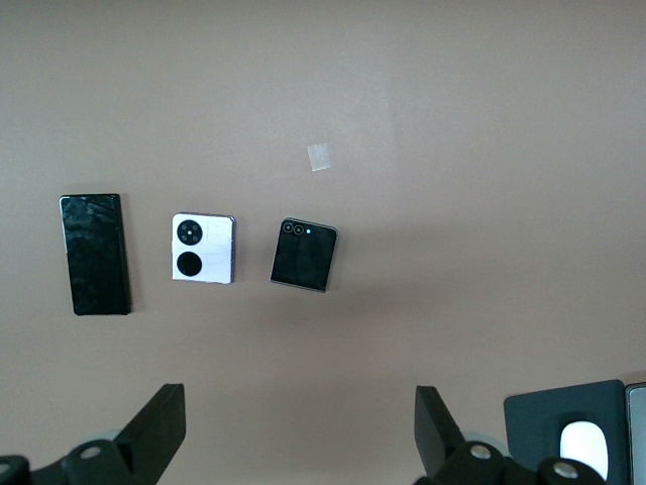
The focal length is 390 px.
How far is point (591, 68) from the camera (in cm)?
45.7
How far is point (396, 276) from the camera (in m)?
0.505
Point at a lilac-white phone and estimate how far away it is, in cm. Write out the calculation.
Pixel: (203, 250)
Edge pixels: (201, 281), (204, 216)
Apparent size = sqrt((204 - 201)**2 + (281 - 216)**2) = 65 px
Actual size ~ 8.3 cm
Depth = focal length * actual size / apparent size = 390 * 8.3 / 65 = 49.8 cm
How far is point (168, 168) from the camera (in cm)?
48.5
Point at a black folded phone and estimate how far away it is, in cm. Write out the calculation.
Pixel: (304, 256)
Edge pixels: (297, 286), (311, 223)
Apparent size = sqrt((311 - 297)**2 + (286 - 223)**2) = 65 px
Actual size ~ 8.2 cm
Depth = focal length * actual size / apparent size = 390 * 8.2 / 65 = 49.2 cm
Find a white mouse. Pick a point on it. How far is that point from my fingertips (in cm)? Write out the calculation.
Where the fingertips would meet: at (301, 394), depth ~ 16.4 cm
White mouse: at (580, 445), depth ~ 52.9 cm
Ahead = object depth - fingertip depth = 52.9 - 16.4 = 36.5 cm
Right of the fingertips ~ 35.8 cm
Down from the fingertips ~ 20.8 cm
Straight-line distance = sqrt(ahead**2 + right**2 + down**2) = sqrt(36.5**2 + 35.8**2 + 20.8**2) = 55.2 cm
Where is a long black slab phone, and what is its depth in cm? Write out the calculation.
Pixel: (96, 256)
Edge pixels: (89, 194), (103, 315)
Apparent size = sqrt((103 - 89)**2 + (315 - 194)**2) = 122 px
Actual size ~ 15.7 cm
Depth = focal length * actual size / apparent size = 390 * 15.7 / 122 = 50.2 cm
